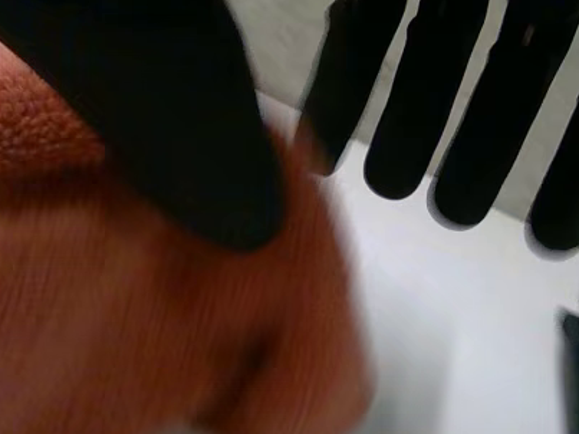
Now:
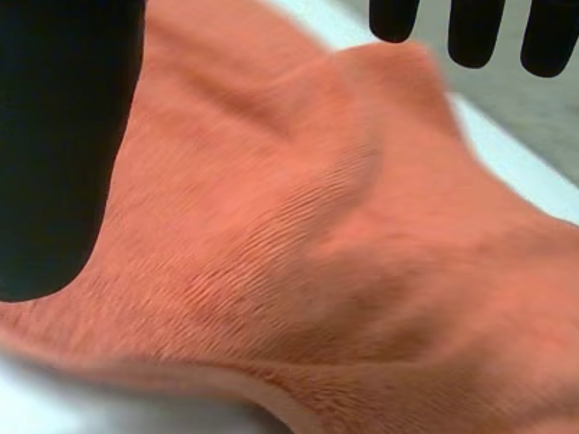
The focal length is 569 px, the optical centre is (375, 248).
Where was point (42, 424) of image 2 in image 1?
out of view
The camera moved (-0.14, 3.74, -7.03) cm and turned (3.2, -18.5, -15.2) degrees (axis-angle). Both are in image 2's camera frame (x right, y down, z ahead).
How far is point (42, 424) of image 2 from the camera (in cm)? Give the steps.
In image 1: out of view, so can't triangulate
Depth ≈ 15.3 cm
